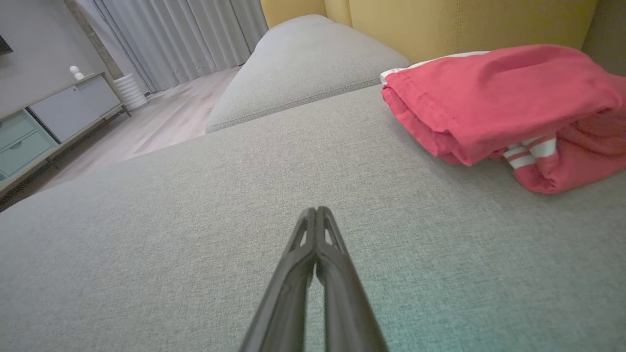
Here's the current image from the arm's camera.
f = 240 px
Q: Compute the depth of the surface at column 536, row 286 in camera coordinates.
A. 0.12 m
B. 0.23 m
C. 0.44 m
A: A. 0.12 m
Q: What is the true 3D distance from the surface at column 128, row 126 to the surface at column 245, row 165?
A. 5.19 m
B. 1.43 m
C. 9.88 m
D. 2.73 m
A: D. 2.73 m
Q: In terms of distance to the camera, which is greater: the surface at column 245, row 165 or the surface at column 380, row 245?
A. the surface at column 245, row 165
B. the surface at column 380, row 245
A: A. the surface at column 245, row 165
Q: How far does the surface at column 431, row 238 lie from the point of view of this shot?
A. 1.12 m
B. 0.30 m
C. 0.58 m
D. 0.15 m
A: D. 0.15 m
